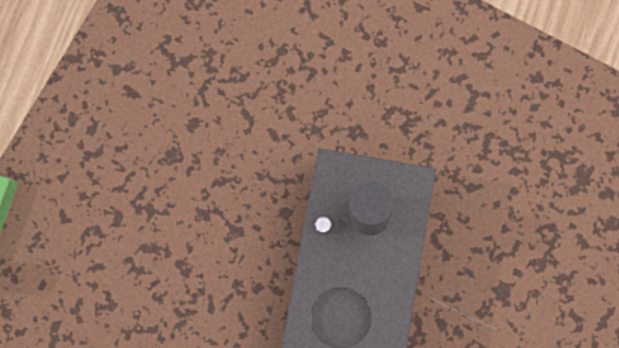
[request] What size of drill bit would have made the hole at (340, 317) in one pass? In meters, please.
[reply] 0.03 m
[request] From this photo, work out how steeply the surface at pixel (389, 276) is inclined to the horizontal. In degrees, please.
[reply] 0°
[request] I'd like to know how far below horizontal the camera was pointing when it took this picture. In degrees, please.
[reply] 79°
